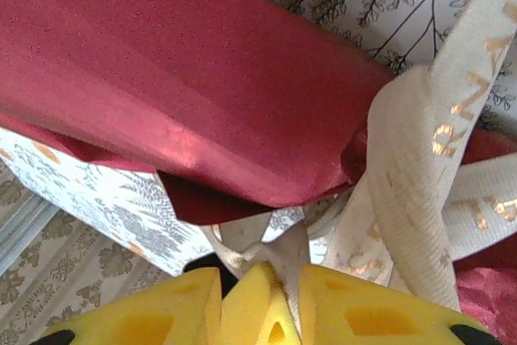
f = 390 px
- Along the gripper's forward direction, how far do the fingertips have left to the paper at column 133, row 46, in mm? No need to be exact. Write numbers in words.
- twenty-three millimetres
- According to the camera on the gripper, do we move up or down to point at the paper at column 133, row 46?
- up
- Is the paper at column 133, row 46 to your left, gripper-wise? Return a boolean.
- true
